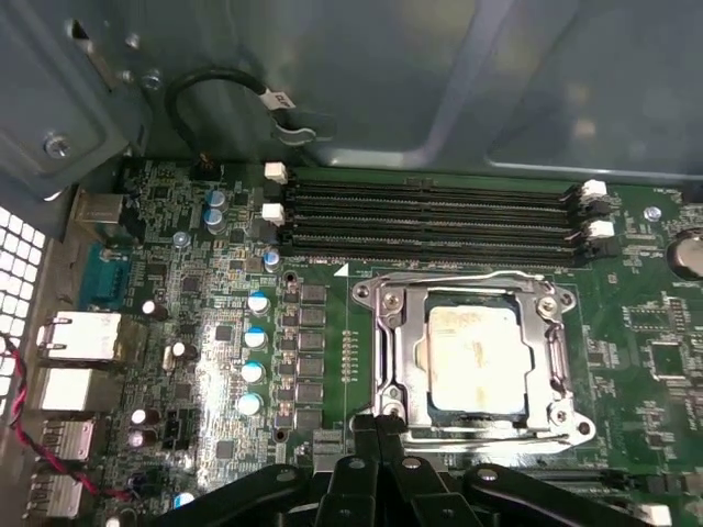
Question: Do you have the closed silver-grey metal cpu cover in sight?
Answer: Yes.

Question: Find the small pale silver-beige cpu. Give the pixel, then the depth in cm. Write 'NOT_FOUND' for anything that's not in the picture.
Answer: (476, 354), 18.1 cm

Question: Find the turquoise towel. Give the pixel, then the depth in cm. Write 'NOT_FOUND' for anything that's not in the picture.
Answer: NOT_FOUND

